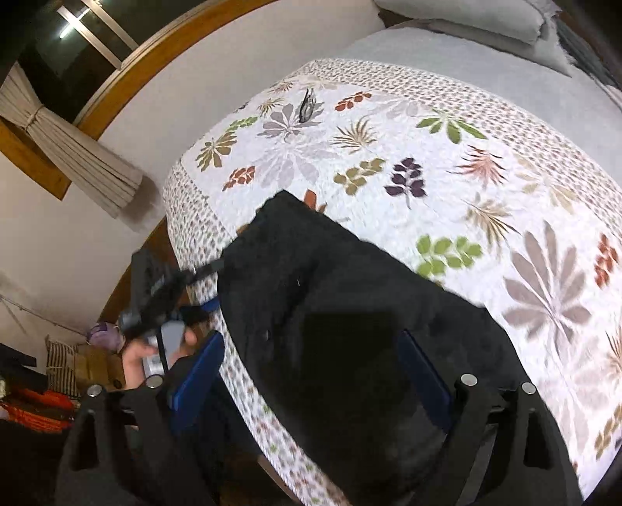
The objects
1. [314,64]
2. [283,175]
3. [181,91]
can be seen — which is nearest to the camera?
[283,175]

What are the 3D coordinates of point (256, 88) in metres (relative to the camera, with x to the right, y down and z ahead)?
(-0.290, -0.958, 1.021)

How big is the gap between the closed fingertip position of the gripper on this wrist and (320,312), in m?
0.125

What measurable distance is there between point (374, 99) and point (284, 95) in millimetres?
275

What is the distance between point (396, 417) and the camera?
193mm

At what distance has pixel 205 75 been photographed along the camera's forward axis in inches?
32.28

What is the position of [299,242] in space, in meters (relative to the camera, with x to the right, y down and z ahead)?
(-0.013, -0.027, 0.290)

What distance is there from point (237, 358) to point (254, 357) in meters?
0.064

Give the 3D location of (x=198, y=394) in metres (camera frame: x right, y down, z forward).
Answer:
(-0.046, 0.053, 0.080)

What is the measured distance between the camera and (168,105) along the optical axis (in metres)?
0.823

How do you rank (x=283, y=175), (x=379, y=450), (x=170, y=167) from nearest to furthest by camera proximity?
(x=379, y=450) < (x=283, y=175) < (x=170, y=167)

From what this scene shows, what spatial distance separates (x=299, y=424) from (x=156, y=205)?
4.541 feet

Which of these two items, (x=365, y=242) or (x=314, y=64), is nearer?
(x=365, y=242)

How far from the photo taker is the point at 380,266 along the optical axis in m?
0.246

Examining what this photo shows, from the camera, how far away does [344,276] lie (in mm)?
256

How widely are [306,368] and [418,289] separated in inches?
5.64

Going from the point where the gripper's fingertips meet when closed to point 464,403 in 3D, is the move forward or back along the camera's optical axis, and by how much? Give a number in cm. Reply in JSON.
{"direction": "back", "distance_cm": 7.2}

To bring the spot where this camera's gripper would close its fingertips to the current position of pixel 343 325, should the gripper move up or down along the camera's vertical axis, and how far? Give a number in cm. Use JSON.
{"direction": "down", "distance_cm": 2.6}

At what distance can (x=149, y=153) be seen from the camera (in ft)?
3.041

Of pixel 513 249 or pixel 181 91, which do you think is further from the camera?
pixel 181 91

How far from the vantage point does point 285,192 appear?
0.339m

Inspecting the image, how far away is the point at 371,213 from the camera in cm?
32.3

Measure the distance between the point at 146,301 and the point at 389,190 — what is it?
1.172 feet

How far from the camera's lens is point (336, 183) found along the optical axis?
0.363m

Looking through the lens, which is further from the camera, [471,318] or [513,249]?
[513,249]

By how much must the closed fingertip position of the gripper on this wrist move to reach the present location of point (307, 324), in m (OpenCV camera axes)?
(-0.004, 0.028, 0.126)

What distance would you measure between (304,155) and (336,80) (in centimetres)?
32.4
